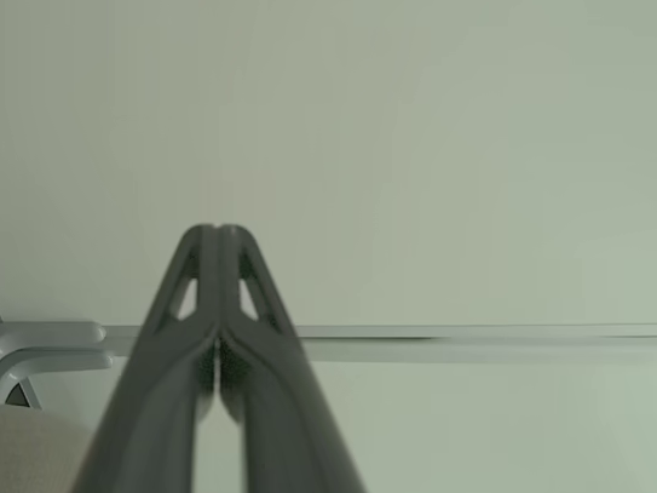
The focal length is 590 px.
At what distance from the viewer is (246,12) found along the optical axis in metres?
0.59

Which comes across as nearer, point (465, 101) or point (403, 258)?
point (465, 101)

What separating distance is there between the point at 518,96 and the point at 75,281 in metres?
0.59

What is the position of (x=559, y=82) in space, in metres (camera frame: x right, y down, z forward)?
(0.239, -0.172, 0.678)

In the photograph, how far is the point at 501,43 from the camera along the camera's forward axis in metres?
0.65

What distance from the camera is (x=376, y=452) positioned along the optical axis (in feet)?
3.40

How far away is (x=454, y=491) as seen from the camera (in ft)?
3.64

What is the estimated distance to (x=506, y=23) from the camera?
635 mm

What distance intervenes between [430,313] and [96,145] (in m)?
0.50

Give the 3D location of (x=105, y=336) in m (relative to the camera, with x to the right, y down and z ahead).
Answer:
(-0.327, 0.133, 0.833)

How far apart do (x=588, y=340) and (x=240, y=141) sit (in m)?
0.56

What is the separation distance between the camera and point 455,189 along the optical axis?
2.452 feet

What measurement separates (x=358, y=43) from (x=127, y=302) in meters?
0.46

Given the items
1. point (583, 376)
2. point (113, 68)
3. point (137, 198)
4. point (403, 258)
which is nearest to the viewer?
point (113, 68)

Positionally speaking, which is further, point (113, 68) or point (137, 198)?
point (137, 198)

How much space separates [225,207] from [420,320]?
32.9 centimetres

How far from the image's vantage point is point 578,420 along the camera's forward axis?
3.281ft

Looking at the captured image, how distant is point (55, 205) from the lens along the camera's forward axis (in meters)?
0.69

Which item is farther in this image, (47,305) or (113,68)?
(47,305)

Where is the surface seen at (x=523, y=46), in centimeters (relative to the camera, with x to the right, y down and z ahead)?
(19.5, -20.4, 65.0)

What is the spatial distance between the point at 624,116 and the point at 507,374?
401 mm

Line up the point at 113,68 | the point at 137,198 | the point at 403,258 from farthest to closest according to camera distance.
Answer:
the point at 403,258 > the point at 137,198 > the point at 113,68

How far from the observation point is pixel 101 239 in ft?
2.41
